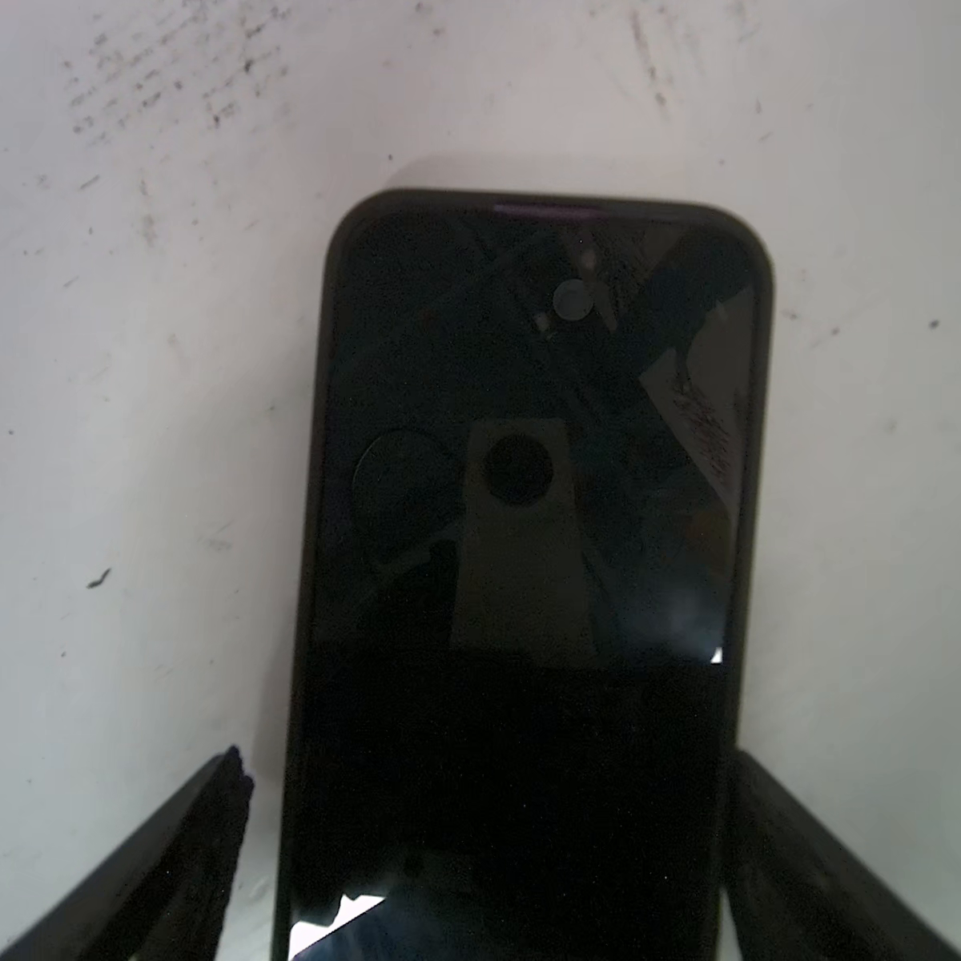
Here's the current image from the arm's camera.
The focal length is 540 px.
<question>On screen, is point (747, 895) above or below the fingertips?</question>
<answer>Below</answer>
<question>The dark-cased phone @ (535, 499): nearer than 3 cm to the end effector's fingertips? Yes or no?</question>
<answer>No</answer>
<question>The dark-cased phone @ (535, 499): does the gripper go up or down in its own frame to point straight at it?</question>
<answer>Up</answer>
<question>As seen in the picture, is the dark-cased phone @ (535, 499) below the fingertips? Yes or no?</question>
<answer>No</answer>
